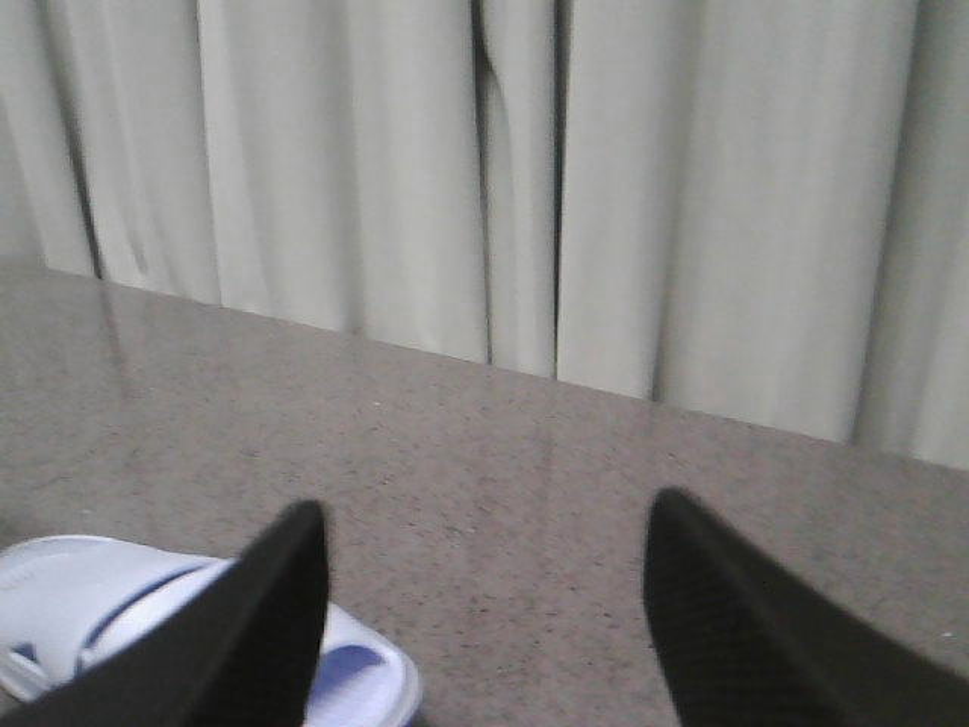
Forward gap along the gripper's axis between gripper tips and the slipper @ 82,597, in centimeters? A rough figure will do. 17
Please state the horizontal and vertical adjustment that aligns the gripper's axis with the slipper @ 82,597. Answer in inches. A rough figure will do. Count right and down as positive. [-7, 6]
